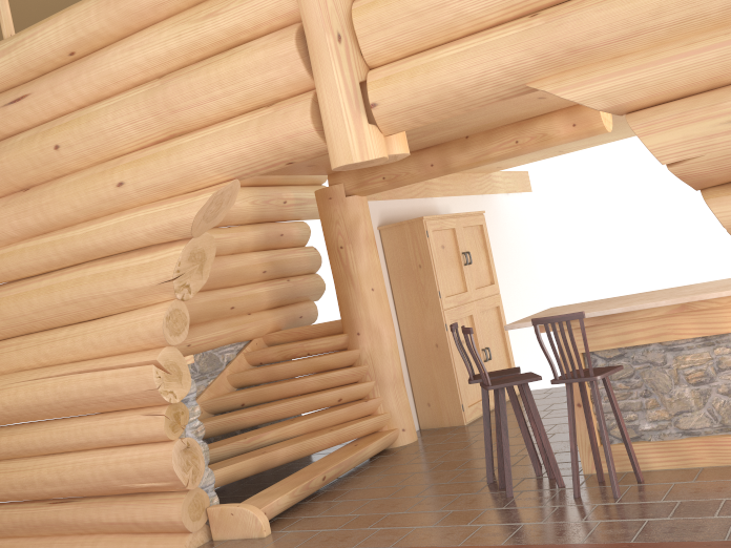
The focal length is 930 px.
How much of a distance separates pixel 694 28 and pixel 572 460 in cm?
310

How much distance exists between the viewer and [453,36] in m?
5.92

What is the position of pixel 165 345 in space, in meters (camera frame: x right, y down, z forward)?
(-1.60, 0.58, 7.36)

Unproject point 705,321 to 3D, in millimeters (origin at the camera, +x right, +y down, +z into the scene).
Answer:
(2428, 345, 6844)

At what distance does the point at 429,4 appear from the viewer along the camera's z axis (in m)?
5.84

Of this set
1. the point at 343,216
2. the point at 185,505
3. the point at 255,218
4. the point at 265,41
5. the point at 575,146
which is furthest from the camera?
the point at 575,146

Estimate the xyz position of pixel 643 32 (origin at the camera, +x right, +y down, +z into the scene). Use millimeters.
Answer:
(1526, -1334, 5280)

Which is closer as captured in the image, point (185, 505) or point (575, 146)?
point (185, 505)

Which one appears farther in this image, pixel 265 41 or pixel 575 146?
pixel 575 146

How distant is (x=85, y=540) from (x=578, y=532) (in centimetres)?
422

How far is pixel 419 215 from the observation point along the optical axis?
1189cm

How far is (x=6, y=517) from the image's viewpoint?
830cm

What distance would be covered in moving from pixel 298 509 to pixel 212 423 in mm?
1602

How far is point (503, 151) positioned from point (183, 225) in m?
3.62

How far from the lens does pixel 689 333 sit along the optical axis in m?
6.90

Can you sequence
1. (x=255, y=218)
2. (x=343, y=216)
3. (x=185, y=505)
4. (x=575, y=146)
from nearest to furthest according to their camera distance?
1. (x=185, y=505)
2. (x=343, y=216)
3. (x=255, y=218)
4. (x=575, y=146)

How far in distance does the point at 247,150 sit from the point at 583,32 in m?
2.45

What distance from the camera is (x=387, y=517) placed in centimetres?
719

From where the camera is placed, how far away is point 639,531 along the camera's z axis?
5.74 meters

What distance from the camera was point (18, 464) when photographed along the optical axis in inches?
323

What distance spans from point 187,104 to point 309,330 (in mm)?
4158

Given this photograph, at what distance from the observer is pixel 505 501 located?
23.0 ft

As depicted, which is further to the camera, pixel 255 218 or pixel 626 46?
pixel 255 218
